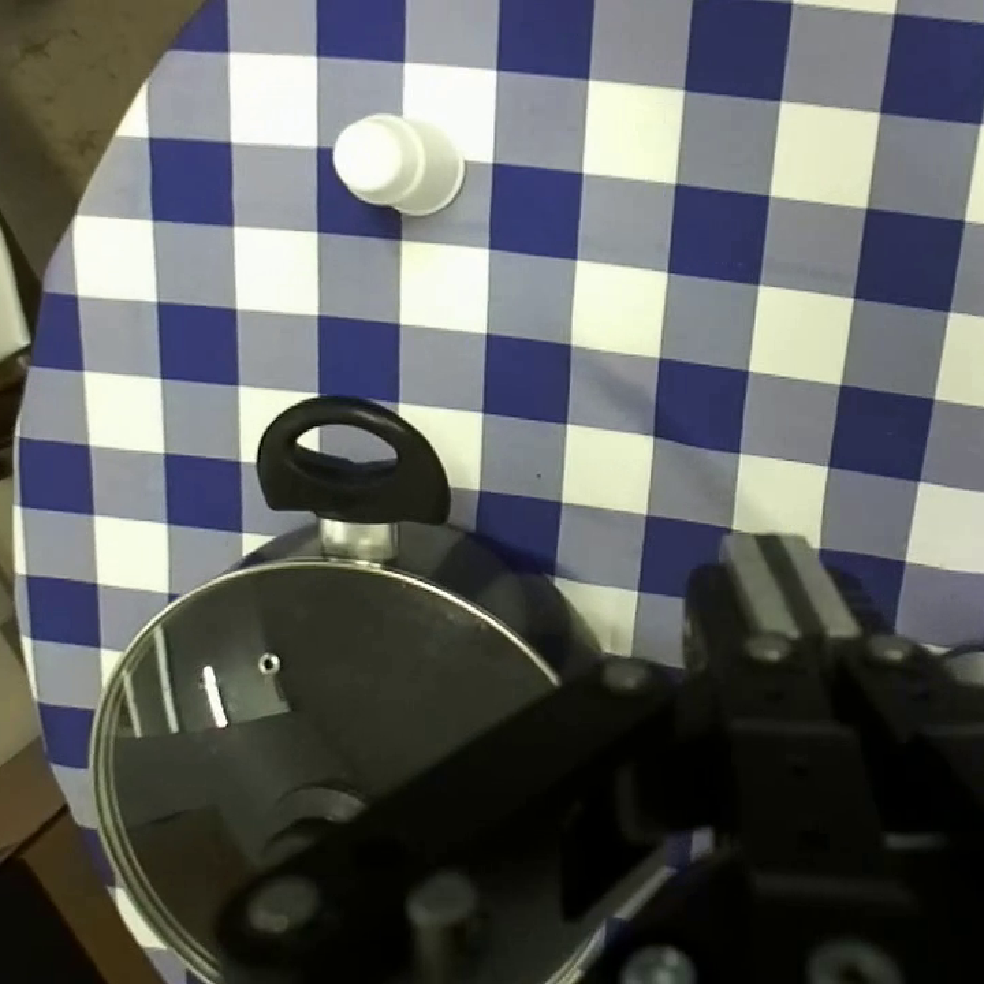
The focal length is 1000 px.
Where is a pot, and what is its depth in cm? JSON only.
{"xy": [356, 651], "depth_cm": 43.7}
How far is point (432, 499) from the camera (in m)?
0.429
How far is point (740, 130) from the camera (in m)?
0.460
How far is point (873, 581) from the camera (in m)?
0.504
